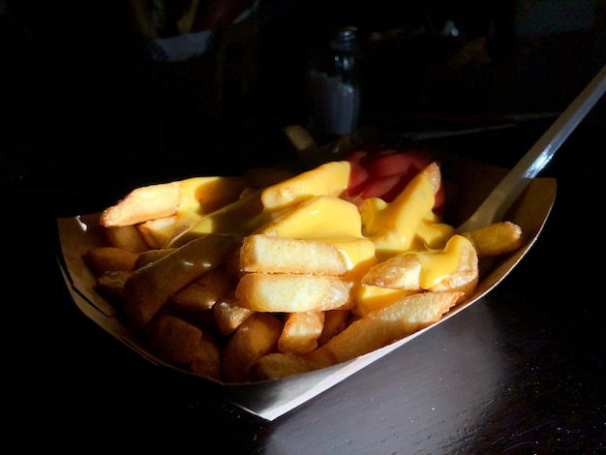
Could you estimate how far the thick cut potato fry seen at <363, 334> is from the camera? Roughly is fine. Don't use digits.
twenty-six centimetres
How far does the camera sit from the surface at <530, 176>? Roughly is fine. Don't use digits.
thirty-four centimetres
Give me the range from the camera to the surface at <445, 383>. Roughly is fine. Don't use digits.
twenty-eight centimetres
i need the depth for the surface at <567, 258>
Roughly is fine. Don't use digits.
thirty-four centimetres
camera to the surface at <44, 305> distance pls
Roughly is fine. Don't use digits.
thirty-two centimetres
how far is it the thick cut potato fry seen at <363, 334> to the surface at <530, 176>
Roughly is fine. Don't use digits.
twelve centimetres
